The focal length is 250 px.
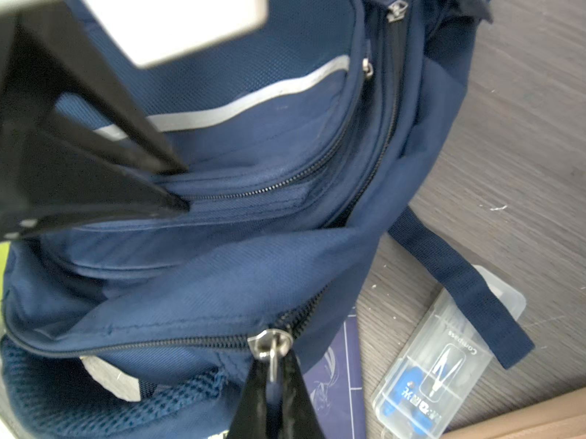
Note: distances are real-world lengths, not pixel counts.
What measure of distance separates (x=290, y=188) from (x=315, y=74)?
0.06 meters

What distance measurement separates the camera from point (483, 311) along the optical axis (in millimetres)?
181

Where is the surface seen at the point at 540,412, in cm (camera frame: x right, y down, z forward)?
(16.4, 12.1, 17.6)

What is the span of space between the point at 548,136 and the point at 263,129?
0.746ft

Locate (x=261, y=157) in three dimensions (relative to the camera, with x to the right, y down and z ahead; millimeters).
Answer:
(-18, -32, 134)

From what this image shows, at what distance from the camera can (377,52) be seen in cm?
14.3

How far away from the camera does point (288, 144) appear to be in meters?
0.13

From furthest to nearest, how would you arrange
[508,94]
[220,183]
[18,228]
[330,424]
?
1. [508,94]
2. [330,424]
3. [220,183]
4. [18,228]

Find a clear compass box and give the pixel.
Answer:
(439, 365)

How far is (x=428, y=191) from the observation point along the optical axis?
208 millimetres

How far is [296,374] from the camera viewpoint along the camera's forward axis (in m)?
0.08

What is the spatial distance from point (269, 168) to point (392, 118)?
2.69 inches

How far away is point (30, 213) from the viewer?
65 millimetres

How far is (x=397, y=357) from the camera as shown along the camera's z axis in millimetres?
191

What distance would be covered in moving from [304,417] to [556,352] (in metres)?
0.23

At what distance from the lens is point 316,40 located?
142 millimetres

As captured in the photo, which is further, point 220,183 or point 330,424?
point 330,424

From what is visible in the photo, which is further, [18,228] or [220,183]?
[220,183]
